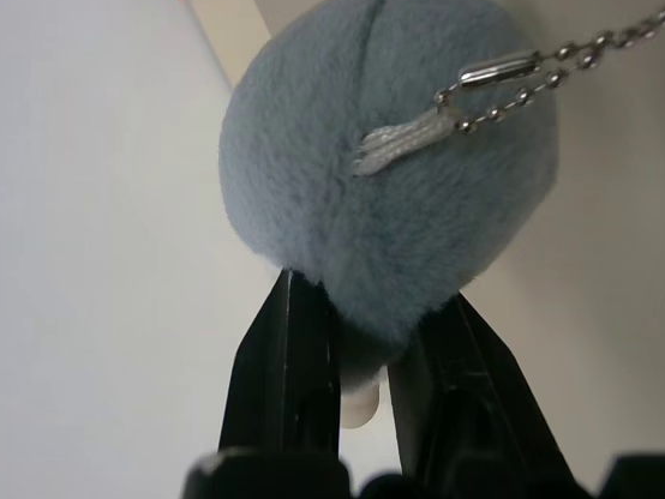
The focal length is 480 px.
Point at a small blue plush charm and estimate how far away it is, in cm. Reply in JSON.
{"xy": [355, 182], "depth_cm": 6.7}
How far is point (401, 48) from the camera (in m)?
0.068
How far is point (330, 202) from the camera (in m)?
0.068
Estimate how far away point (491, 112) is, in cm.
6.4
